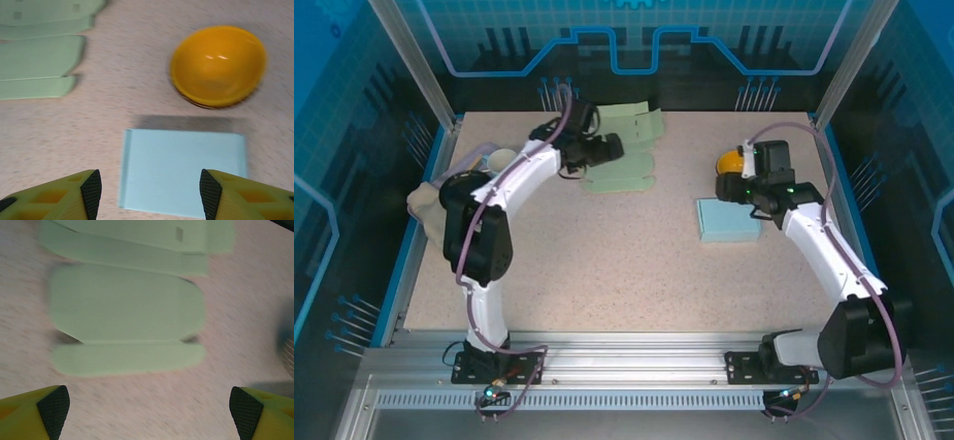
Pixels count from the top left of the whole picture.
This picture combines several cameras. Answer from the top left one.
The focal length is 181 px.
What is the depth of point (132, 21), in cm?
35.5
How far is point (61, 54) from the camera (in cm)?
35.8
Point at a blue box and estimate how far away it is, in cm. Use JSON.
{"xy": [184, 176], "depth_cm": 21.9}
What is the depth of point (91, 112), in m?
0.312
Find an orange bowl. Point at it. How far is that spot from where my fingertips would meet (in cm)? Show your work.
Where the fingertips would meet: pixel (150, 178), depth ≈ 9.3 cm
Orange bowl: pixel (218, 64), depth ≈ 25.3 cm
Ahead = object depth - fingertip depth = 25.3 - 9.3 = 16.0 cm
Right of the fingertips ≈ 9.9 cm
Down from the fingertips ≈ -10.2 cm
Distance = sqrt(ahead^2 + right^2 + down^2) = sqrt(16.0^2 + 9.9^2 + (-10.2)^2) = 21.4 cm
